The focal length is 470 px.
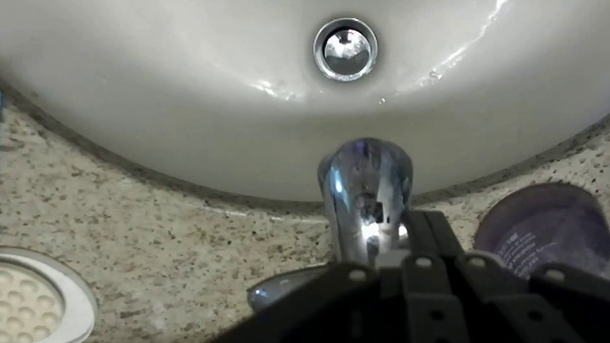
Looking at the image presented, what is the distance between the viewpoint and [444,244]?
0.452 ft

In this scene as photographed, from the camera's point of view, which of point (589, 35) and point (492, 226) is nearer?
point (589, 35)

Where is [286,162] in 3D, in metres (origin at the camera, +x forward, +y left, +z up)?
(0.301, 0.012, 0.006)

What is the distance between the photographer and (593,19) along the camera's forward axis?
0.800ft

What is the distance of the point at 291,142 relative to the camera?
303mm

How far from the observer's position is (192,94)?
294mm

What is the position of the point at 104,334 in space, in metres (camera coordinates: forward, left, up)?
(0.348, 0.144, -0.118)

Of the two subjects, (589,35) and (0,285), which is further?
(0,285)

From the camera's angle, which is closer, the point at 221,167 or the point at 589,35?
the point at 589,35

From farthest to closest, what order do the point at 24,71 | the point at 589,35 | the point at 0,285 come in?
the point at 0,285 → the point at 24,71 → the point at 589,35

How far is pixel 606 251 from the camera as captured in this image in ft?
0.789

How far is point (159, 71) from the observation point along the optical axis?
289 mm

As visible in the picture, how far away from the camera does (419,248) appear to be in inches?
5.36

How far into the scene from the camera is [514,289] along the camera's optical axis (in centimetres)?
11.2

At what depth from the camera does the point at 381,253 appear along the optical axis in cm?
19.4

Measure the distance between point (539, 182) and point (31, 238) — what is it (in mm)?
311

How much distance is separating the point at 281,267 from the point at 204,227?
57 mm

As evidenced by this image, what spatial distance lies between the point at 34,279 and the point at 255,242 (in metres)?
0.142

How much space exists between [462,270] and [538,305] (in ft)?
0.085

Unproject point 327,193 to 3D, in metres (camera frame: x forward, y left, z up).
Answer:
(0.206, -0.010, -0.010)

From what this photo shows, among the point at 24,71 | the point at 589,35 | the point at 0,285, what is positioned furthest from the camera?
the point at 0,285
